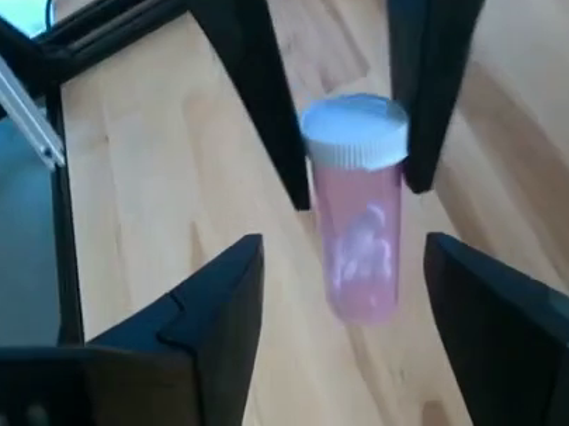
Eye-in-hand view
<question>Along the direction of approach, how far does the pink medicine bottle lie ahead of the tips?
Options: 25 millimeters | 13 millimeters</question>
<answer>13 millimeters</answer>
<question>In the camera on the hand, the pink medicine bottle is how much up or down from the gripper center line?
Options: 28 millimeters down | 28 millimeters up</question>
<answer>28 millimeters up</answer>
